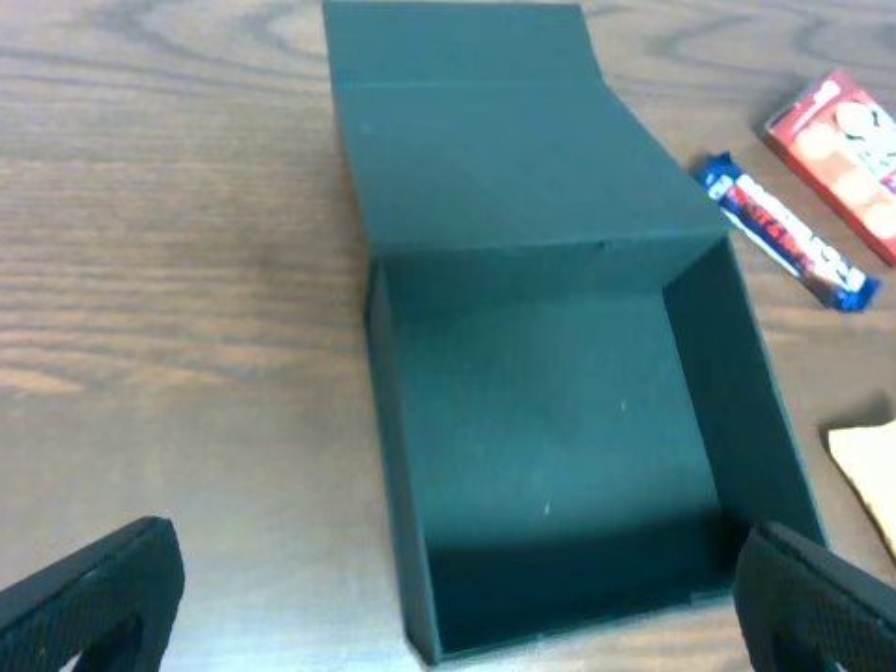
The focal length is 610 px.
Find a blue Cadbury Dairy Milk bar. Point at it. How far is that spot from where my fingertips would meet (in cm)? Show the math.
Where the fingertips would meet: at (448, 550), depth ~ 9.5 cm
Blue Cadbury Dairy Milk bar: at (762, 217), depth ~ 41.1 cm
Ahead = object depth - fingertip depth = 41.1 - 9.5 = 31.6 cm
Right of the fingertips ~ 21.1 cm
Down from the fingertips ~ -11.5 cm
Total distance = sqrt(ahead**2 + right**2 + down**2) = sqrt(31.6**2 + 21.1**2 + (-11.5)**2) = 39.7 cm
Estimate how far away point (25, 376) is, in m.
0.317
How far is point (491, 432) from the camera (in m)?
0.352
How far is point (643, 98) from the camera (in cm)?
45.8
